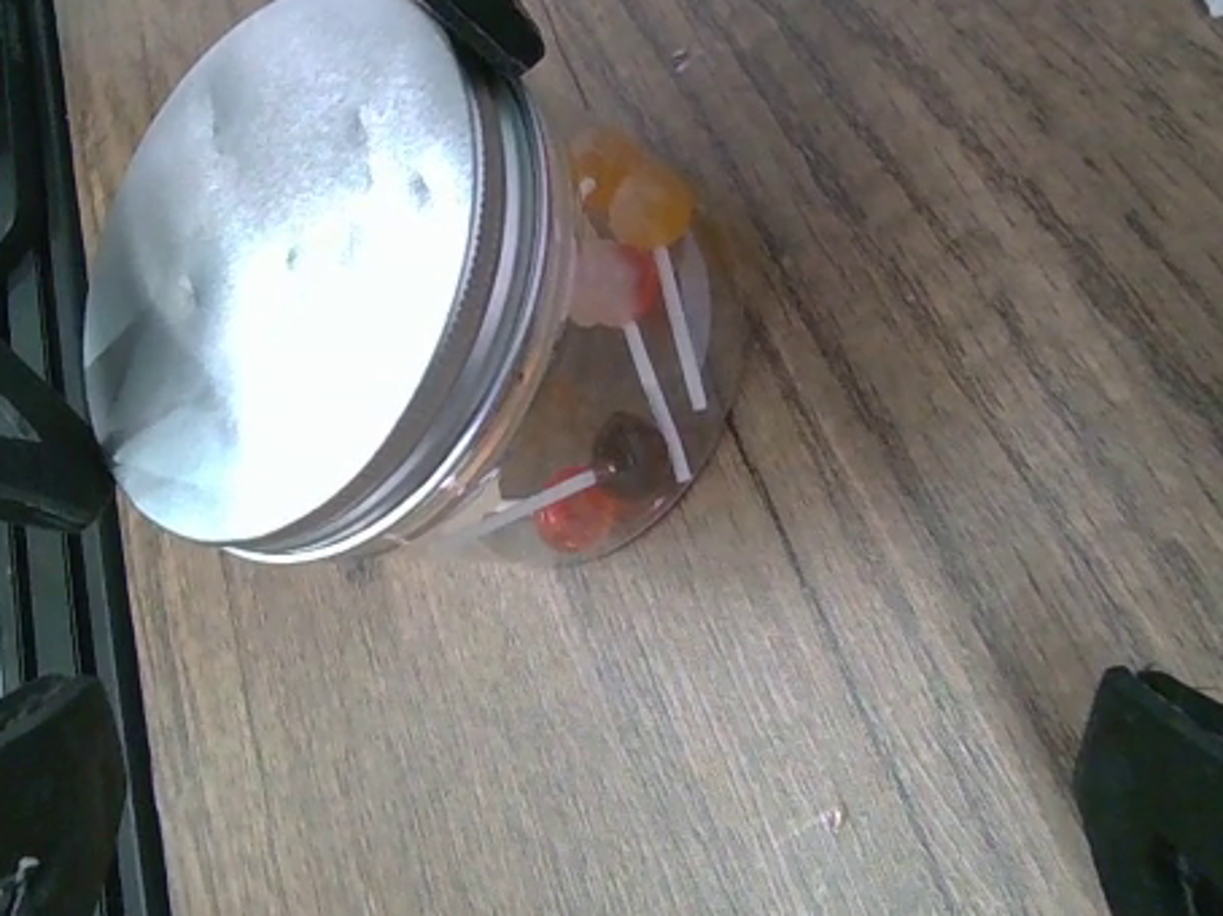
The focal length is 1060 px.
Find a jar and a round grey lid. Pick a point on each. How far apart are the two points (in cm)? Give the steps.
Jar: at (391, 319), depth: about 13.1 cm
Round grey lid: at (292, 235), depth: about 14.4 cm
Offset across the image: about 2.0 cm
Depth offset = 14.4 - 13.1 = 1.3 cm
Straight-line distance = sqrt(offset across the image^2 + depth offset^2) = sqrt(2.0^2 + 1.3^2) = 2.4 cm
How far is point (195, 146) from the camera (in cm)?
16.1
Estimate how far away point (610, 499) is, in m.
0.168
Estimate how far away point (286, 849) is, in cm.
22.1
